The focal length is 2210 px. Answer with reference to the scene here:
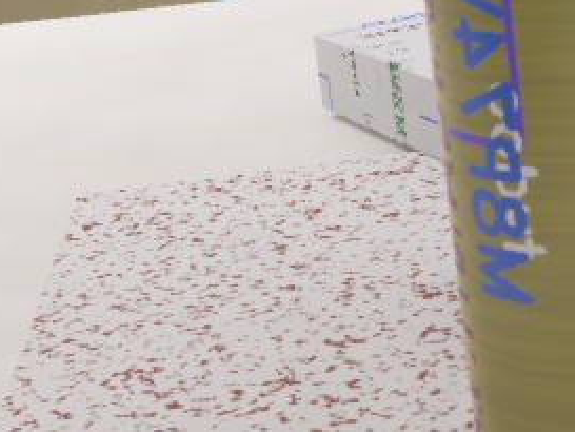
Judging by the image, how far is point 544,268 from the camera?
334 mm

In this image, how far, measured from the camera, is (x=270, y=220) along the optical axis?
572 millimetres

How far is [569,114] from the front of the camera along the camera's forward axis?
324 millimetres

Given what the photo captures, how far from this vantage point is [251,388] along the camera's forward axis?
45.1 centimetres

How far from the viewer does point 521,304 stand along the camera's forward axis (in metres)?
0.34

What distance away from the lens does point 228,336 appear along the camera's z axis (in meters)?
0.49
